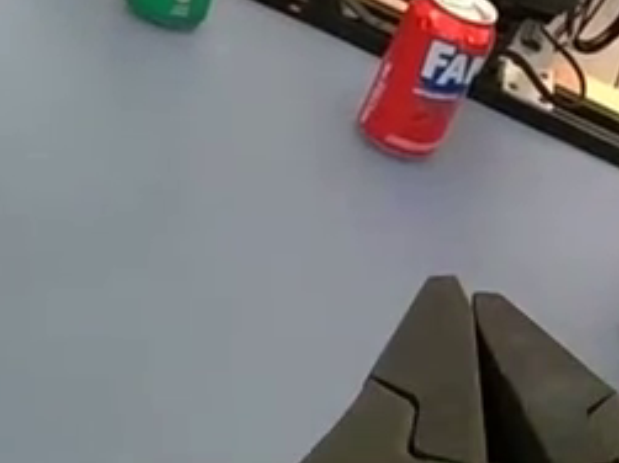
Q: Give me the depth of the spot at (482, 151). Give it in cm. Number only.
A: 65.1
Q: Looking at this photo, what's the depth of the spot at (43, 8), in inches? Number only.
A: 23.2
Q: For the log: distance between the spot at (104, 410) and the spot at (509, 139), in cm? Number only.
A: 44.6
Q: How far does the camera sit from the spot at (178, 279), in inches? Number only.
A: 17.2
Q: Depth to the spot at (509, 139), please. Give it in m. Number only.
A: 0.687
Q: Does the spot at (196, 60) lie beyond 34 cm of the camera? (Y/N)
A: Y
